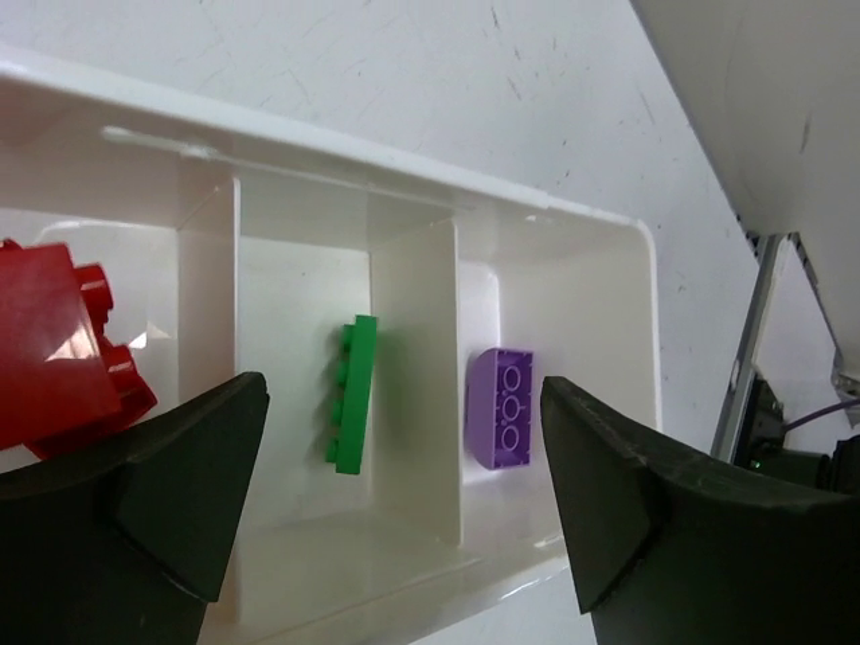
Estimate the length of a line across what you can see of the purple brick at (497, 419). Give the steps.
Real span ≈ 6.3 cm
Opposite edges: (496, 468), (500, 348)
Span in pixels = √((500 − 496)² + (468 − 348)²) = 120 px
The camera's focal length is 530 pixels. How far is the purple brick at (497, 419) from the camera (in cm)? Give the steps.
Depth = focal length × real span ÷ span in pixels = 530 × 6.3 ÷ 120 = 27.8 cm
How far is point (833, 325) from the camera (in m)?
0.71
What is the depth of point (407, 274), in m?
0.23
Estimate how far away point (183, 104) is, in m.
0.12
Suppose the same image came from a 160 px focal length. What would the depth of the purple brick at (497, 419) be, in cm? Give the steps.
Depth = focal length × real span ÷ span in pixels = 160 × 6.3 ÷ 120 = 8.4 cm
